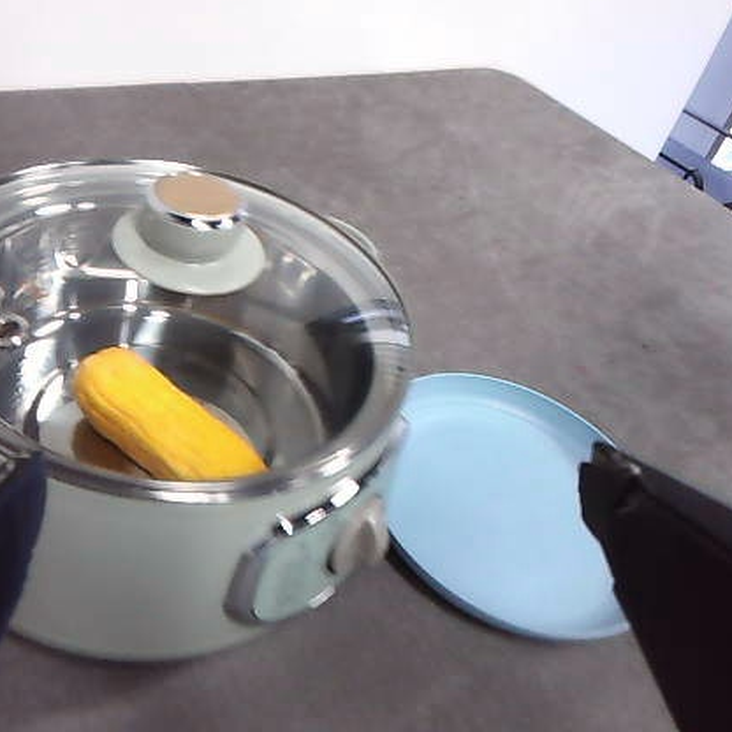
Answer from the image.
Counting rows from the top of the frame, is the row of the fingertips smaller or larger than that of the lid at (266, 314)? Larger
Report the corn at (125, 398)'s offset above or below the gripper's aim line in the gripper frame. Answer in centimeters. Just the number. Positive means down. 11.1
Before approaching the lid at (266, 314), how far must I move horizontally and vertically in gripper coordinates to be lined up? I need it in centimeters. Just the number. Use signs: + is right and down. [-3.0, 9.9]
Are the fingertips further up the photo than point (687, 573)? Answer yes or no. Yes
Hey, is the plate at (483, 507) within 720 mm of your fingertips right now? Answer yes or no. Yes
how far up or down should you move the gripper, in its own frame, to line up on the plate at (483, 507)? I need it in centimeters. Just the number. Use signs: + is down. 22.0
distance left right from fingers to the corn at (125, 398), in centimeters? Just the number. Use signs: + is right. -9.6
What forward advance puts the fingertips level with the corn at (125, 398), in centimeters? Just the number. 24.7
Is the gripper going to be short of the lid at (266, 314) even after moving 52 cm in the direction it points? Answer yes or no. No
